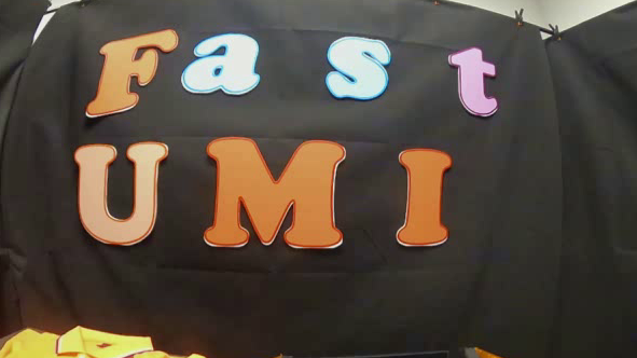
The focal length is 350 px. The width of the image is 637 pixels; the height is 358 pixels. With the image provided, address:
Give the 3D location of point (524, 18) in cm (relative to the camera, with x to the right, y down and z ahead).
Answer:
(98.4, -98.2, 136.1)

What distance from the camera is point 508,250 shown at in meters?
1.041

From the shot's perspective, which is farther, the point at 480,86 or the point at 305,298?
the point at 480,86

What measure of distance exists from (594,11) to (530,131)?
2.952 ft

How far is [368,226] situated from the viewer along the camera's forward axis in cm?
100.4

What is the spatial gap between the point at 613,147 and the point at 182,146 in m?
1.458

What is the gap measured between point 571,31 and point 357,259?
144.7 cm

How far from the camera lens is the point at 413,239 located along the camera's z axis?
3.323 feet

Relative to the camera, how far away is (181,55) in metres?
1.068

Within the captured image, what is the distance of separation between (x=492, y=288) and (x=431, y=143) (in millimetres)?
602

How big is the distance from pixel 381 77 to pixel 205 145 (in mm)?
622

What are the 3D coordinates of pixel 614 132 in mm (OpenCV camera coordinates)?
(1046, -232, 905)

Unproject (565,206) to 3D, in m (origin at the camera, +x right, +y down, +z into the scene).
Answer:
(0.940, 0.104, 1.090)

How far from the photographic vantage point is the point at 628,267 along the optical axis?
76.4 cm

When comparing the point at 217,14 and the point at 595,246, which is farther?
the point at 217,14

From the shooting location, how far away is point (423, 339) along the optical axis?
3.135ft

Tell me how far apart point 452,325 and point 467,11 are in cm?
143.9

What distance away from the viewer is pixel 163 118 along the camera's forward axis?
101.3 centimetres

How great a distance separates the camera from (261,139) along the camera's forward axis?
3.389 feet

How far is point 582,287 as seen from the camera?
93.4 cm
